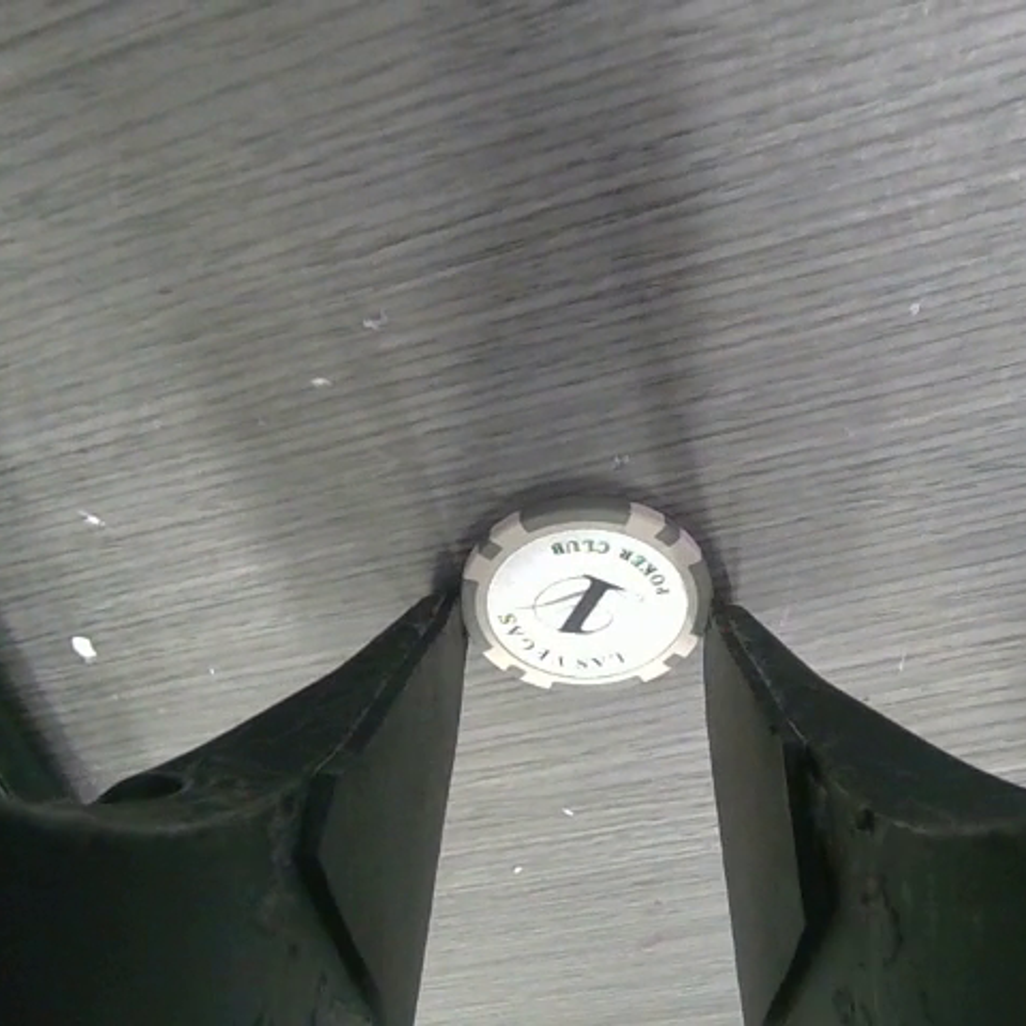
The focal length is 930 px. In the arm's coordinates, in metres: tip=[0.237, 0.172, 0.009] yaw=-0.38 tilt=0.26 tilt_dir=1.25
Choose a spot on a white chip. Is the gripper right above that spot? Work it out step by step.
White chip: at (588, 578)
Where the gripper would land: (578, 620)
Offset right in the image ~ 0.002 m
Offset up in the image ~ 0.012 m
Image right, in the arm's axes = (cos(yaw), sin(yaw)) = (cos(-0.38), sin(-0.38)) = (0.929, -0.371)
Image up, in the arm's axes = (-sin(yaw), cos(yaw)) = (0.371, 0.929)
Move = offset right * image right + offset up * image up = 0.002 * (0.929, -0.371) + 0.012 * (0.371, 0.929) = (0.006, 0.010) m
New position = tip + move = (0.237, 0.172) + (0.006, 0.010) = (0.243, 0.182) m
Length of the move = sqrt(0.006**2 + 0.010**2) = 0.012 m
Lined up (within 0.02 m)? 0.012 < 0.02, so yes
